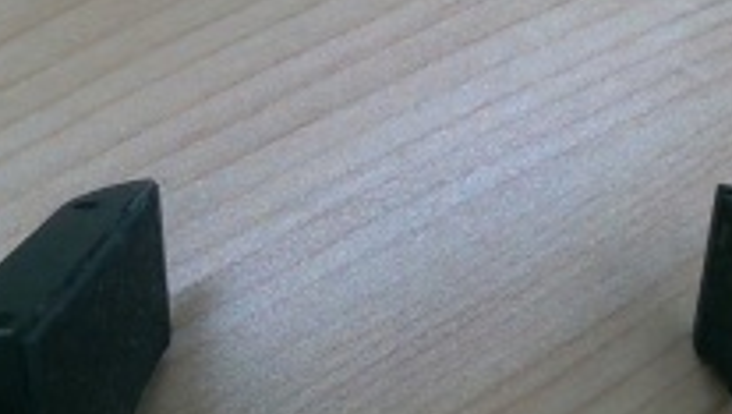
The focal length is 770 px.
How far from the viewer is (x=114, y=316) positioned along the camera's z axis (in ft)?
0.246

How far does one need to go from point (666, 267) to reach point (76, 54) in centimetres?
10.8

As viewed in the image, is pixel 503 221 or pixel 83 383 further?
pixel 503 221

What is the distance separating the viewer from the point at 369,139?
132 mm

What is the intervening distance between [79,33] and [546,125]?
8.7 centimetres

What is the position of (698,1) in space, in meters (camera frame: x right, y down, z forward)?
(0.063, -0.039, 0.144)

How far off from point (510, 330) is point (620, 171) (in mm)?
35

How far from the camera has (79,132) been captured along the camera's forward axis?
13.1 cm

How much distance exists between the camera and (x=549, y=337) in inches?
4.67

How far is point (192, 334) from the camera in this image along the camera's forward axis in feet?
0.336

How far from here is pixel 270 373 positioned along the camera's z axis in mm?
108

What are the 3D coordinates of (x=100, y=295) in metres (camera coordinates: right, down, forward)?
(-0.025, 0.008, 0.072)

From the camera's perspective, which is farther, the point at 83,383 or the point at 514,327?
the point at 514,327

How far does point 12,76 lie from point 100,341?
0.083 m

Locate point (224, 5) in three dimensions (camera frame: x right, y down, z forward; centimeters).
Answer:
(-2.7, -3.8, 14.3)

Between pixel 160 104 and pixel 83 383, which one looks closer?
pixel 83 383

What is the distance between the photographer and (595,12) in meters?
0.143

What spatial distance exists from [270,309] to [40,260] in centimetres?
5.1

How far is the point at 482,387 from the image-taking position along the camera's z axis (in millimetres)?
115

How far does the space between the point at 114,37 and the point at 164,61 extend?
11mm

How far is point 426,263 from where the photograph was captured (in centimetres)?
12.3
